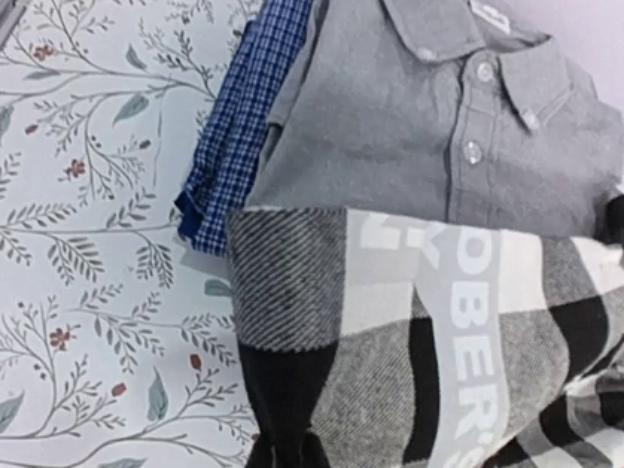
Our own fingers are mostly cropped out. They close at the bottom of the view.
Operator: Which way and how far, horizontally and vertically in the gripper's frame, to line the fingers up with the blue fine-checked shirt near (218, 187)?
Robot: 1.5 inches to the left, 1.3 inches down
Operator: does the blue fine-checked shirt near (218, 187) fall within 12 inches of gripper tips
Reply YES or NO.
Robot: YES
